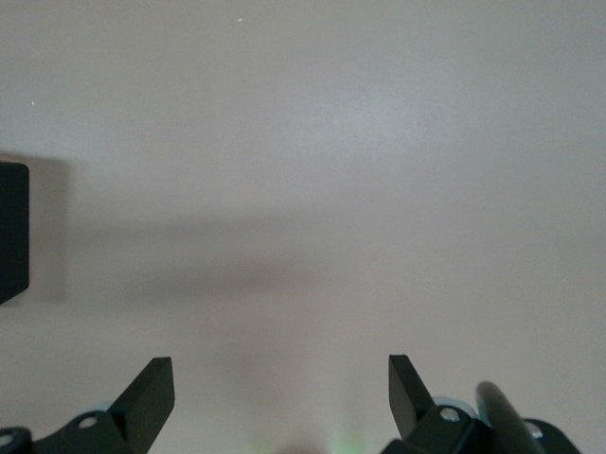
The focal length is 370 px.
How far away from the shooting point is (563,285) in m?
0.648

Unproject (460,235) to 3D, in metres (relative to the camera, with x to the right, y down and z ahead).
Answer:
(0.269, 0.013, 0.634)

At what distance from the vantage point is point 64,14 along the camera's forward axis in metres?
0.576

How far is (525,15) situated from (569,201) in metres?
0.314

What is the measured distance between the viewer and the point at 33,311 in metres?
0.661

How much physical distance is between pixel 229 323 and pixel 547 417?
2.067ft

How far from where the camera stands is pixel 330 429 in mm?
700

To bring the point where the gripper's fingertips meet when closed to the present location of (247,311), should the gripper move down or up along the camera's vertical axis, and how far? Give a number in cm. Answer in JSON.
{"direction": "down", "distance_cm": 9.0}

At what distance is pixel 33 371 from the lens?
680mm

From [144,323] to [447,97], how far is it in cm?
65.6

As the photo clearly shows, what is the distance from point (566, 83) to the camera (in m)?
0.590

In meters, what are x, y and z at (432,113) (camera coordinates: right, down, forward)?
(0.208, -0.190, 0.600)

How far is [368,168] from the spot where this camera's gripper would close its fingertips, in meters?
0.493

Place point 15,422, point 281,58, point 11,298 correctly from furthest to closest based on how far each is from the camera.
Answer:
point 15,422, point 11,298, point 281,58

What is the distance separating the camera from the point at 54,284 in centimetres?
65.3

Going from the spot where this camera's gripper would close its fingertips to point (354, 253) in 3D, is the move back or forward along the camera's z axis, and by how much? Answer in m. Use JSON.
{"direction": "forward", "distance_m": 0.476}

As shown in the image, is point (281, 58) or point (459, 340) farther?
point (459, 340)

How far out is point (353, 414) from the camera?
69.4cm

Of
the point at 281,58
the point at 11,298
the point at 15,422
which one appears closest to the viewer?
the point at 281,58

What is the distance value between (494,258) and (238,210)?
0.456 meters

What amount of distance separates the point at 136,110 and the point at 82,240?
248 millimetres

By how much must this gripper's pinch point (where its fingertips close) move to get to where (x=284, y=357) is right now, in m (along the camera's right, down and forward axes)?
(-0.028, 0.179, 0.511)

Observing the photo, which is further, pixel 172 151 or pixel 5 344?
pixel 5 344

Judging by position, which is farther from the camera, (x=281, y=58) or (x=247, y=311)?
(x=247, y=311)

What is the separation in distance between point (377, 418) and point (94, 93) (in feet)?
2.516

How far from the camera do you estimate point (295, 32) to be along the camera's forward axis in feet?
1.902

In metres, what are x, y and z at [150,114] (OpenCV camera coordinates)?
(-0.257, -0.188, 0.602)
